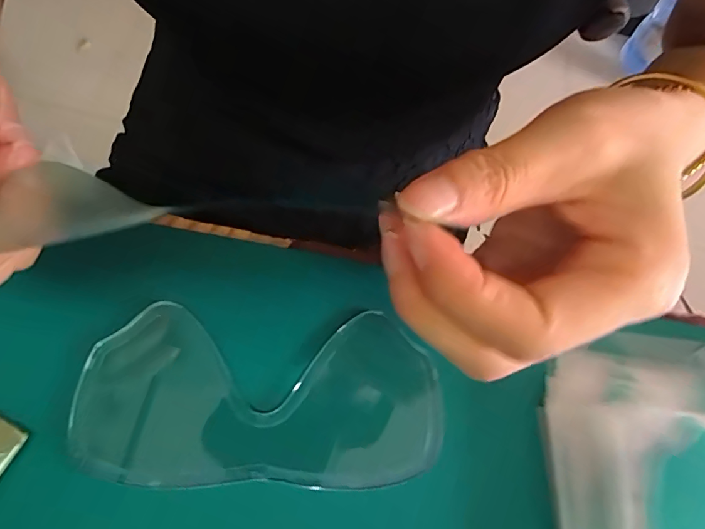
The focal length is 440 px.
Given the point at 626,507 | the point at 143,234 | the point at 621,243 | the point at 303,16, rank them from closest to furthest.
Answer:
the point at 621,243, the point at 626,507, the point at 143,234, the point at 303,16

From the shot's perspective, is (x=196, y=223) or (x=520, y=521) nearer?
(x=520, y=521)

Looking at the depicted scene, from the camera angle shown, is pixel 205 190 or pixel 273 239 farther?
pixel 205 190

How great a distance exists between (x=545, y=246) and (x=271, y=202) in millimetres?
231

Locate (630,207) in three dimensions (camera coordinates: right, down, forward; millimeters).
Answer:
(75, -15, 119)

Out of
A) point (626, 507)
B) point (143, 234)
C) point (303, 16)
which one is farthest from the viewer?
point (303, 16)

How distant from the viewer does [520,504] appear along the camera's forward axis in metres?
0.17

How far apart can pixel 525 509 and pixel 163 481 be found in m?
0.14

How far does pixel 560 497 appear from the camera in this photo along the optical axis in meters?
0.16

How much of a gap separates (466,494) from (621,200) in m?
0.14

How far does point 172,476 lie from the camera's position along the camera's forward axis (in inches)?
6.28

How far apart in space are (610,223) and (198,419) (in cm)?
15.6

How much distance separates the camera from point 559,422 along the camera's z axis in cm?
17.3

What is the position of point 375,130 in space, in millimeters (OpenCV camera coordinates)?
(17, -102, 334)

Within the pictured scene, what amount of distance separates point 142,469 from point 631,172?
0.618 feet

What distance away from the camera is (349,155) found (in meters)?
0.34

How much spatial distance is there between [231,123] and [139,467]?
24.8 centimetres

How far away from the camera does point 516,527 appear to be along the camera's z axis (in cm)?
17.0

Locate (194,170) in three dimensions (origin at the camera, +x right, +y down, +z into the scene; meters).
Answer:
(-0.118, -0.070, 0.329)

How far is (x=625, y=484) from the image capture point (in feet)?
0.51

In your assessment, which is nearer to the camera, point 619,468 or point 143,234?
point 619,468

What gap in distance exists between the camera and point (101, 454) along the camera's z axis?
0.16 metres

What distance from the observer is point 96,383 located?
0.557ft
